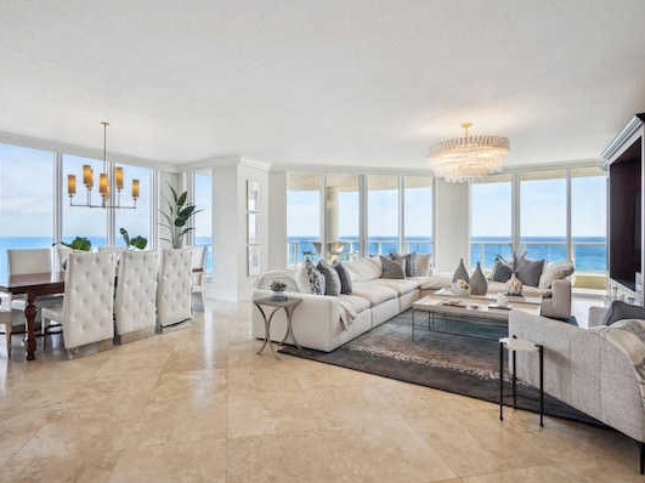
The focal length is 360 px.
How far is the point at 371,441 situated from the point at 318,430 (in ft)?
1.10

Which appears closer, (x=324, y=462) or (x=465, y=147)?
(x=324, y=462)

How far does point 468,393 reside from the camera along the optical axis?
2.90 m

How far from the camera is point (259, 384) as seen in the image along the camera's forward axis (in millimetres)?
3012

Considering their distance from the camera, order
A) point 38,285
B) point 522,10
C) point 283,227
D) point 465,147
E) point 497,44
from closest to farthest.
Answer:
point 522,10 → point 497,44 → point 38,285 → point 465,147 → point 283,227

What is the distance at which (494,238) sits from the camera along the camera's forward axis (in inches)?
322

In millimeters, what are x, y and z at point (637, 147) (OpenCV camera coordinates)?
(3843, -1154, 4625)

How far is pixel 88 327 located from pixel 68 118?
2.55m

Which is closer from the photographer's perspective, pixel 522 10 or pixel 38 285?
pixel 522 10

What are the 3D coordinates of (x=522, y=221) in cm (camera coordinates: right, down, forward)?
(417, -42, 776)

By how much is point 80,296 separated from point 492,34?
14.0 ft

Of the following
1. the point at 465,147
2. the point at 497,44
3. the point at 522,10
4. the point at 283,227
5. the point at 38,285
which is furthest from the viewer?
the point at 283,227

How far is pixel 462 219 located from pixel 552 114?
4.10 m

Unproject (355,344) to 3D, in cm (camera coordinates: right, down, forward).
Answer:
(36, 117, 411)

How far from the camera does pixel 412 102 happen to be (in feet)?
12.7

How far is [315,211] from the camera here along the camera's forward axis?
789 cm

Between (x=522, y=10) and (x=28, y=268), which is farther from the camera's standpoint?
(x=28, y=268)

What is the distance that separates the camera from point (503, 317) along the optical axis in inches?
157

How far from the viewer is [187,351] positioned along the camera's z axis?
12.5 ft

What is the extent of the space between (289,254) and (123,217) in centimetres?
341

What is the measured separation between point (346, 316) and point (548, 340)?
2006 mm

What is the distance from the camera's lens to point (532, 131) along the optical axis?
16.7 feet

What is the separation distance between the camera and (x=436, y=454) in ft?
6.87
